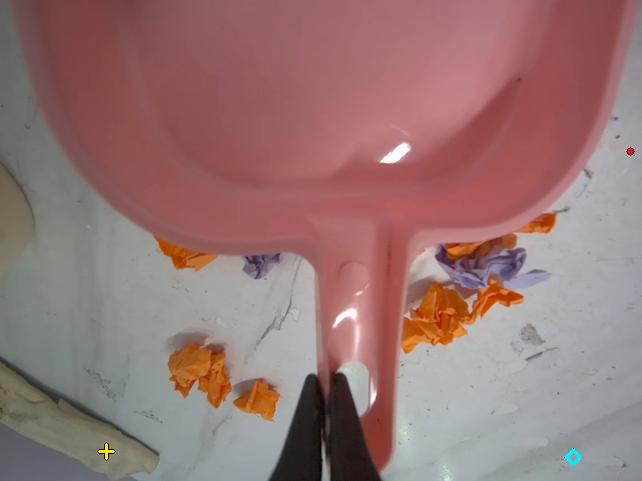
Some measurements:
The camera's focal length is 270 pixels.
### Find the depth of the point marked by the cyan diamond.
Approximately 20.7 cm

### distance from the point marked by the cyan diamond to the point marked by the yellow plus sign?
Approximately 46.4 cm

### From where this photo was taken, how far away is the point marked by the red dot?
Approximately 10.4 cm

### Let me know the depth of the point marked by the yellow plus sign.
Approximately 32.2 cm

